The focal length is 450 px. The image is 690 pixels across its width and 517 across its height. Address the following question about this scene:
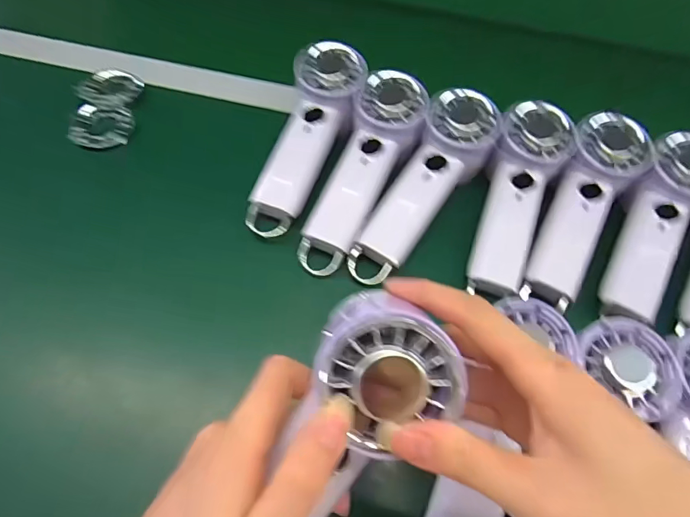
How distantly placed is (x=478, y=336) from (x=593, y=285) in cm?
23.3

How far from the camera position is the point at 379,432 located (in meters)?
0.182

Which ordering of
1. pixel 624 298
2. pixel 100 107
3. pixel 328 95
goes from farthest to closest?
pixel 100 107 → pixel 328 95 → pixel 624 298

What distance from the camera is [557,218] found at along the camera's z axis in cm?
37.7

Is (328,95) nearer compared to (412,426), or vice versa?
(412,426)

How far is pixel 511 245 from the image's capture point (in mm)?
367

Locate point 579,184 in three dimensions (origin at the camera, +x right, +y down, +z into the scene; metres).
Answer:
(0.200, -0.063, 0.380)

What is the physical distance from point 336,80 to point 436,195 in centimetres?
14.1

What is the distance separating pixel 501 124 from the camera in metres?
0.388

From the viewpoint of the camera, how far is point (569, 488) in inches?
6.19

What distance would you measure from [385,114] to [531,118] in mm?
129

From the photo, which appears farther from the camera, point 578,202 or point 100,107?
point 100,107

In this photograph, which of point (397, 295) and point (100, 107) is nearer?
point (397, 295)

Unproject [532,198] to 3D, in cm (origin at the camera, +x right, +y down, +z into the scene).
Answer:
(16.0, -5.1, 37.9)

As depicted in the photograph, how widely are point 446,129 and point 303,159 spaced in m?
0.128

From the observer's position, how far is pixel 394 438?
0.180 metres

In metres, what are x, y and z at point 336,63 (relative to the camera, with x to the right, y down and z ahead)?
(-0.008, -0.179, 0.409)

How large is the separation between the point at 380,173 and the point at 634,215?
0.220 m

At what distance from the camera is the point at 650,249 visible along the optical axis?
36.7 centimetres

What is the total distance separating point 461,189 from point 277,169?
179 millimetres

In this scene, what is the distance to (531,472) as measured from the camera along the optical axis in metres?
0.162

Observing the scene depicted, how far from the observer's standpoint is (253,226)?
1.252 ft

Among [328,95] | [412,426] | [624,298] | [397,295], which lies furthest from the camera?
[328,95]
